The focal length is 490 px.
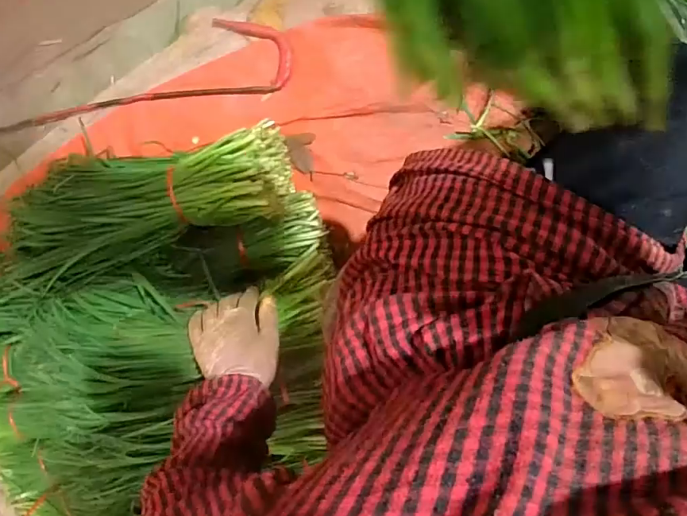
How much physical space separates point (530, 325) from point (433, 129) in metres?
0.475

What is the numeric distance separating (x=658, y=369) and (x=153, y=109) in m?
0.750

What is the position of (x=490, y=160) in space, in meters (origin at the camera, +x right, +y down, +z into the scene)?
(0.116, -0.078, 0.367)

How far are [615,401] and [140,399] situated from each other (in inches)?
21.25

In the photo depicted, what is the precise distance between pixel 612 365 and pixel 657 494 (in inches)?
3.35

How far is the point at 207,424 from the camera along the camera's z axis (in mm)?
417

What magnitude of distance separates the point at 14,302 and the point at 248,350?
15.66 inches

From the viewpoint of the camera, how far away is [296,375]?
0.580m

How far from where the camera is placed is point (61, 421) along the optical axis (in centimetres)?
56.0

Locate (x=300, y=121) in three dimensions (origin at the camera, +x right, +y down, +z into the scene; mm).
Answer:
(-61, -205, 706)

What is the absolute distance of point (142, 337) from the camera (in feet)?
1.871

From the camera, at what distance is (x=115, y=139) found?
0.731 m

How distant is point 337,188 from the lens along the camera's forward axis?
2.387 ft

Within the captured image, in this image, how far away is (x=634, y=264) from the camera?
0.312m

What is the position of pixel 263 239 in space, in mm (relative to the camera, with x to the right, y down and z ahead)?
(-108, -25, 665)

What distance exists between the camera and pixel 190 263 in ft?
2.162

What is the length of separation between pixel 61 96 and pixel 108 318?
1.488 feet

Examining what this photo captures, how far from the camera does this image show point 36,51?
732 mm
